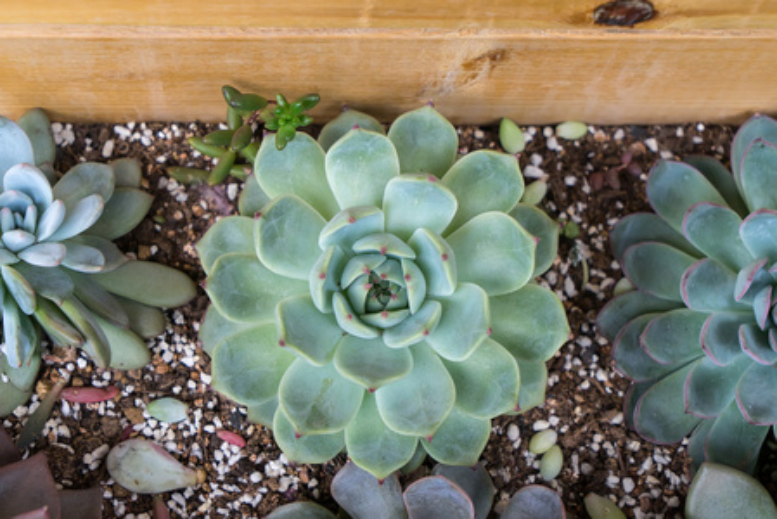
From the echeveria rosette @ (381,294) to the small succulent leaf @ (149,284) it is 0.086 m.
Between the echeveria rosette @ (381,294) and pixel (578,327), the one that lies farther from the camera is pixel (578,327).
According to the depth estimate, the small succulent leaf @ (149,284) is 0.400 m from the camera.
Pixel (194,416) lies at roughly 0.407 m from the camera.
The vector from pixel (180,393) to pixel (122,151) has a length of 0.085 m.
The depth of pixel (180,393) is 0.409 m.
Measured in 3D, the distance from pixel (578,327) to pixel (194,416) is 0.132 m.
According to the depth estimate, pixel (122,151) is 0.421 m from the camera.
